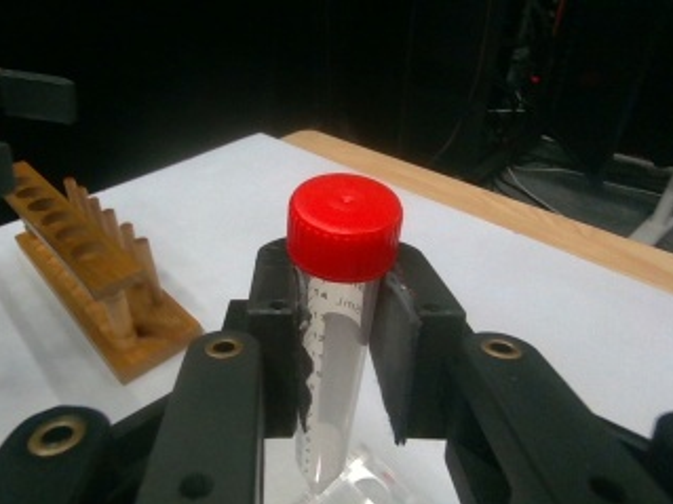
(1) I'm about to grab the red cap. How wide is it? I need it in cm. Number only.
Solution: 1.8
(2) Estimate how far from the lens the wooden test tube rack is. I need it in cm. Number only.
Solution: 30.2
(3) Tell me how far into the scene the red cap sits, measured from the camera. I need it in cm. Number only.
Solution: 7.1
